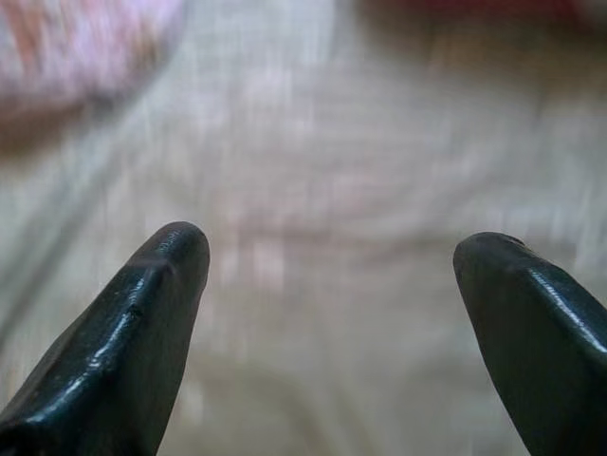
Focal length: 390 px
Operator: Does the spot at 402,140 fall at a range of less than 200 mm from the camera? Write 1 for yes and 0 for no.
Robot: 0
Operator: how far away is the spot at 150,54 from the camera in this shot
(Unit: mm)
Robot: Roughly 544 mm.
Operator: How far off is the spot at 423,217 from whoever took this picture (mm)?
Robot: Roughly 405 mm.
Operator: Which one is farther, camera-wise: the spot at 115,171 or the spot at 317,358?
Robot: The spot at 115,171.
